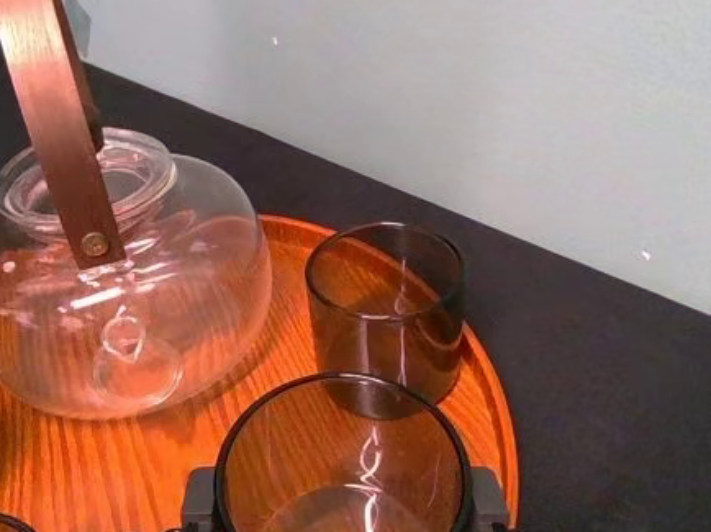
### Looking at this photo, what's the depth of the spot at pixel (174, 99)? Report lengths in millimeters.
roughly 630 millimeters

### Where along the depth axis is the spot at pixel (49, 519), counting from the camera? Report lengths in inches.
roughly 9.6 inches

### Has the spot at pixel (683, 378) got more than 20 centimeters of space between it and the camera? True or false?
true

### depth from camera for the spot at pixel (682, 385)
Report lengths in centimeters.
roughly 29.0 centimeters

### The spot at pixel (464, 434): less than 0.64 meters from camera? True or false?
true

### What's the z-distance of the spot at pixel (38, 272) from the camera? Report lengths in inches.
roughly 9.9 inches

